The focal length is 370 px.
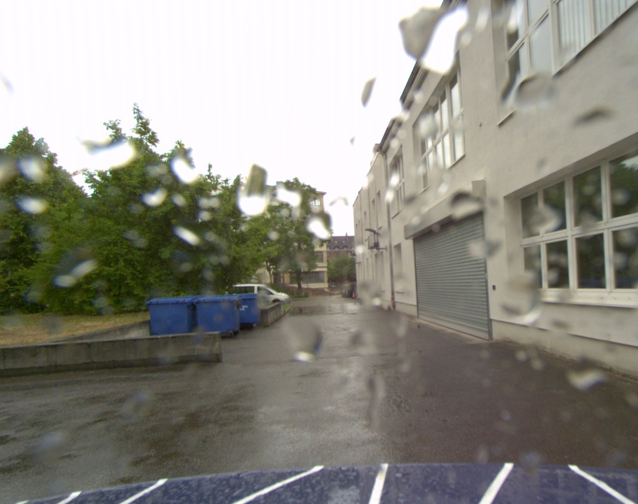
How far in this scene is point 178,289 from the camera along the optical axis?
17.3 m

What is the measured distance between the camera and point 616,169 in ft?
15.9

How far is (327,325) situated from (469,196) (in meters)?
8.71

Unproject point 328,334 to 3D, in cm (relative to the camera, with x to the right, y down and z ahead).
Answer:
(42, 281, 1260)

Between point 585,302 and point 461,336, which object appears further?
point 461,336

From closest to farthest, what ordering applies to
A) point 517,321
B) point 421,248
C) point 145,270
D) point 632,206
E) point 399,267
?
point 517,321 < point 632,206 < point 421,248 < point 145,270 < point 399,267

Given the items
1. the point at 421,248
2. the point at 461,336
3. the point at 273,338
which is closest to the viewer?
the point at 461,336

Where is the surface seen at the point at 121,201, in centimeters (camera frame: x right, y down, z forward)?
(-717, -184, 1570)

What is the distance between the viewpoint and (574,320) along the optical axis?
5.00 m

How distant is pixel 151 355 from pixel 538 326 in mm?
7051

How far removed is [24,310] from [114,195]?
19943 millimetres

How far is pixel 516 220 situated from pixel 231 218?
13.3 metres

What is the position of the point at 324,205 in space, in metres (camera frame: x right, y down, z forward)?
(1.86, -9.66, 79.49)

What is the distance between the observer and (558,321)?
5393mm

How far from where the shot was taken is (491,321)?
783cm

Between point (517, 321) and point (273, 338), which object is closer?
point (517, 321)

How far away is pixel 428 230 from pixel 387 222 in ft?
25.3

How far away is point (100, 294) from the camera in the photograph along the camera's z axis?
15.7 m

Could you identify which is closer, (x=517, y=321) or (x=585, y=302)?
(x=585, y=302)

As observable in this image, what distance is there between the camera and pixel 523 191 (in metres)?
6.55

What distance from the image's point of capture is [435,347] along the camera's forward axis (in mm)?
7897

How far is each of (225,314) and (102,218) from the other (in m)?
10.1

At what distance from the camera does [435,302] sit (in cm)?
1198
